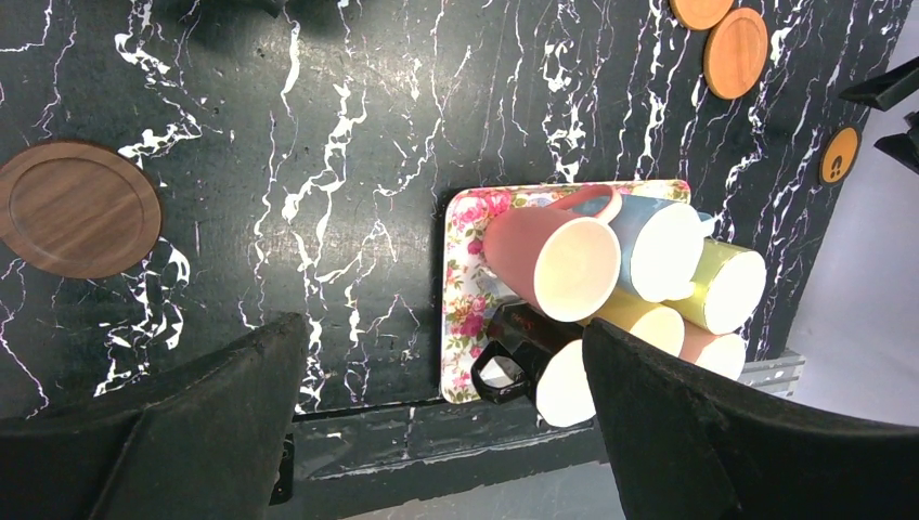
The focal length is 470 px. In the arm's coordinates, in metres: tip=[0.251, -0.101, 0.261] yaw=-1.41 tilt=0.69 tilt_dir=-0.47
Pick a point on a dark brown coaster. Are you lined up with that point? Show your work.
Dark brown coaster: at (76, 208)
Going straight down, the gripper lands at: (307, 193)
Gap right in the picture ≈ -0.145 m
Gap up in the picture ≈ 0.003 m
Picture right, in the arm's axes = (cos(yaw), sin(yaw)) = (cos(-1.41), sin(-1.41)) = (0.160, -0.987)
Picture up, in the arm's axes = (-sin(yaw), cos(yaw)) = (0.987, 0.160)
Move = gap right × picture right + gap up × picture up = -0.145 × (0.160, -0.987) + 0.003 × (0.987, 0.160) = (-0.020, 0.144) m
Goal = tip + move = (0.251, -0.101) + (-0.020, 0.144) = (0.231, 0.043) m
Length of the move = √((-0.020)² + 0.144²) = 0.145 m
Lined up (within 0.02 m)? 0.145 ≥ 0.02, so no
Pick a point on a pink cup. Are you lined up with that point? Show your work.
Pink cup: at (553, 254)
Going straight down, the gripper lands at: (307, 193)
Gap right in the picture ≈ 0.154 m
Gap up in the picture ≈ -0.039 m
Picture right, in the arm's axes = (cos(yaw), sin(yaw)) = (cos(-1.41), sin(-1.41)) = (0.160, -0.987)
Picture up, in the arm's axes = (-sin(yaw), cos(yaw)) = (0.987, 0.160)
Move = gap right × picture right + gap up × picture up = 0.154 × (0.160, -0.987) + (-0.039) × (0.987, 0.160) = (-0.014, -0.158) m
Goal = tip + move = (0.251, -0.101) + (-0.014, -0.158) = (0.237, -0.259) m
Length of the move = √((-0.014)² + (-0.158)²) = 0.159 m
Lined up (within 0.02 m)? 0.159 ≥ 0.02, so no
